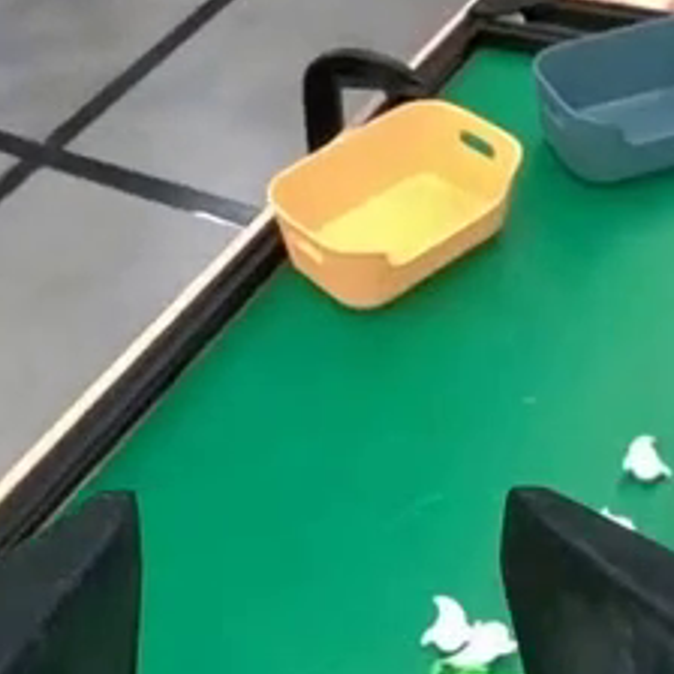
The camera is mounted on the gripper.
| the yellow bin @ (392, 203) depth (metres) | 0.70 |
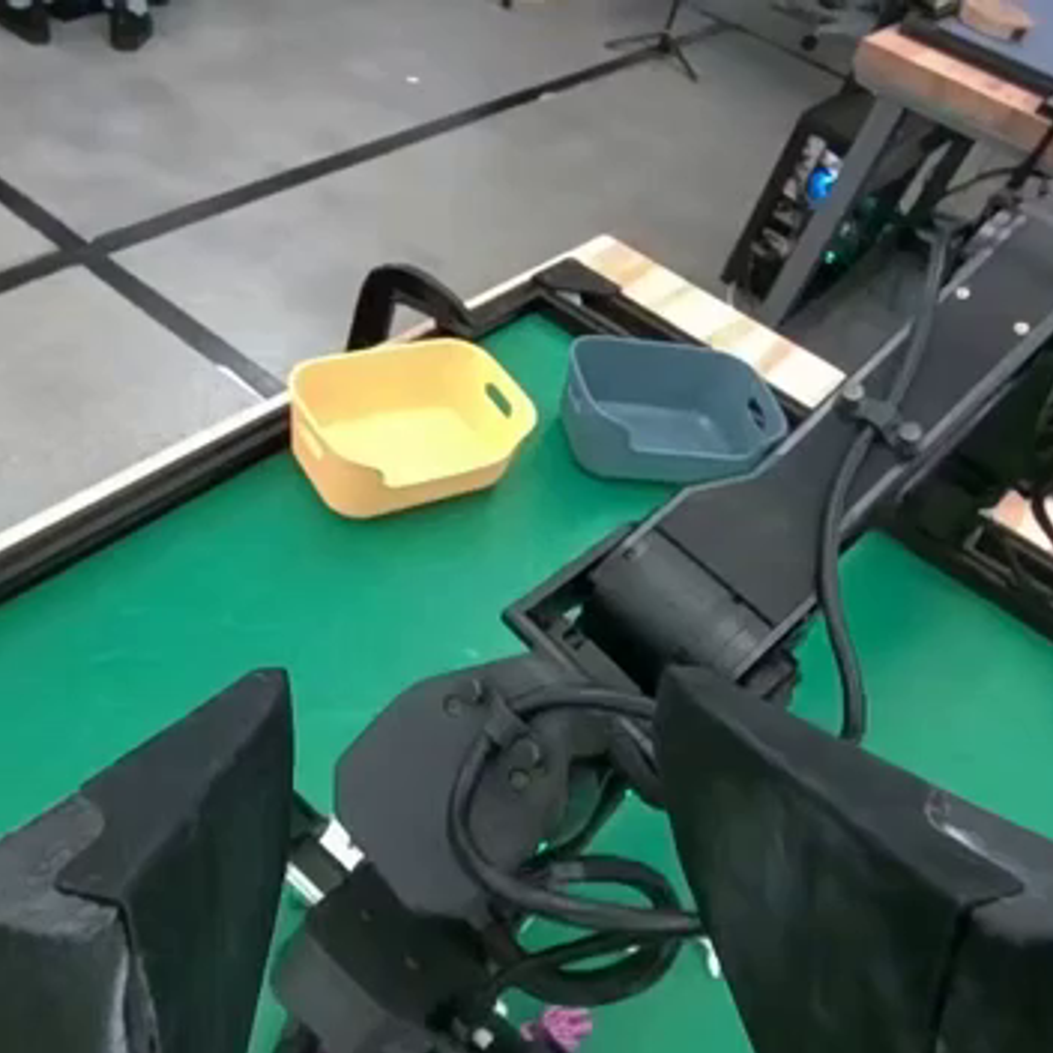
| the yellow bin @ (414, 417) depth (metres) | 0.71 |
